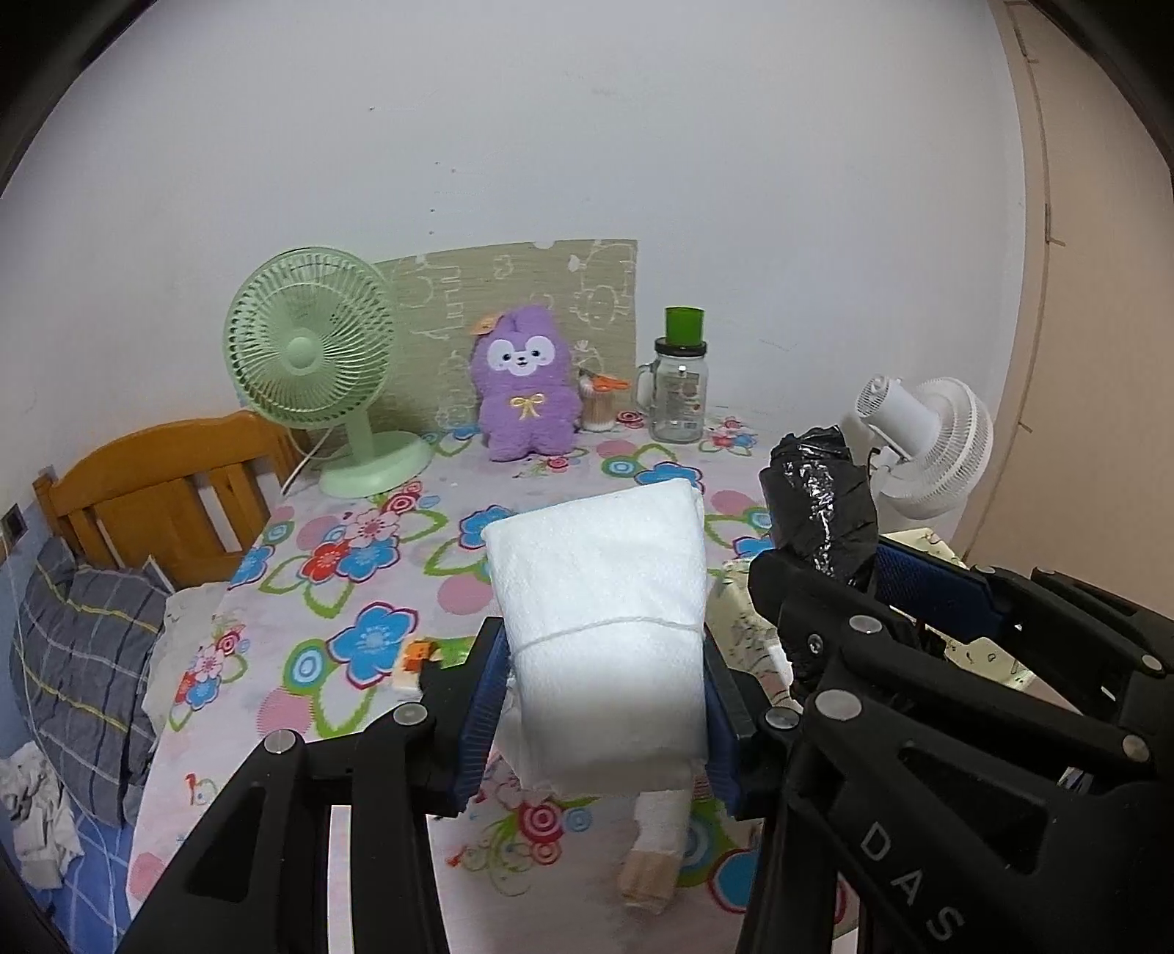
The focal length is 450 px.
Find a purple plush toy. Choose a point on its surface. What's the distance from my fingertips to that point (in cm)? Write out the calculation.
Where the fingertips would meet: at (591, 630), depth ~ 13.1 cm
Purple plush toy: at (532, 405), depth ~ 56.7 cm
Forward = object depth - fingertip depth = 56.7 - 13.1 = 43.6 cm
Right of the fingertips ~ -7.6 cm
Down from the fingertips ~ -17.3 cm
Total distance = sqrt(forward**2 + right**2 + down**2) = sqrt(43.6**2 + (-7.6)**2 + (-17.3)**2) = 47.5 cm
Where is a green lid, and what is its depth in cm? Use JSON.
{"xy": [682, 323], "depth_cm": 53.8}
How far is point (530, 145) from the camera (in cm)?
47.8
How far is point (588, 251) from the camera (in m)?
0.58
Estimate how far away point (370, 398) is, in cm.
46.7
